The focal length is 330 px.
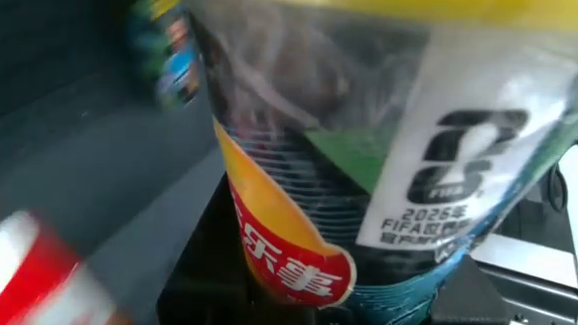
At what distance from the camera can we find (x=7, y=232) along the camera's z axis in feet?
0.825

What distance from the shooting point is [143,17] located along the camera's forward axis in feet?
1.050

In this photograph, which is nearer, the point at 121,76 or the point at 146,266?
the point at 146,266

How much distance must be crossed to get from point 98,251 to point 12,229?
0.069 metres

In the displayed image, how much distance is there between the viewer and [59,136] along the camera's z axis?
34.3 cm

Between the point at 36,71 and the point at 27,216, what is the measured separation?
14.4 cm

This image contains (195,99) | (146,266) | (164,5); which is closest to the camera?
(146,266)

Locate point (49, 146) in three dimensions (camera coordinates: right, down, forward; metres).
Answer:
(-0.246, -0.017, 0.333)

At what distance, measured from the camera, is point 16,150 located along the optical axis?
0.319 m

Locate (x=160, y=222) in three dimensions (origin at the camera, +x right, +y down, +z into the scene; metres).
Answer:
(-0.111, 0.053, 0.284)

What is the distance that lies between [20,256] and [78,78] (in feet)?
0.646

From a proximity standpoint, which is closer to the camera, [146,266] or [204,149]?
[146,266]

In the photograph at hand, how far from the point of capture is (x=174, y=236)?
27.7cm

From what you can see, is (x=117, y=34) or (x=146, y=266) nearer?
(x=146, y=266)

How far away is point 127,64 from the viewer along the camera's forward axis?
394 mm

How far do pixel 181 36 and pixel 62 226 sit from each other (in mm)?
221

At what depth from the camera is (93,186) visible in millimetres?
300

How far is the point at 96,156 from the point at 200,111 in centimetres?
12.8

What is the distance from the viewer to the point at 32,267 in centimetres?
23.8

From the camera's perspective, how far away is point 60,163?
1.047 ft

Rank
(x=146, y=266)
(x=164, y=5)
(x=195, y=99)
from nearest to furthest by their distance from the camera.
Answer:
(x=146, y=266) < (x=164, y=5) < (x=195, y=99)

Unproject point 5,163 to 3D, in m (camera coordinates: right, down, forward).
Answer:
(-0.274, 0.001, 0.312)

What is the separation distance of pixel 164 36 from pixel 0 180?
8.22 inches
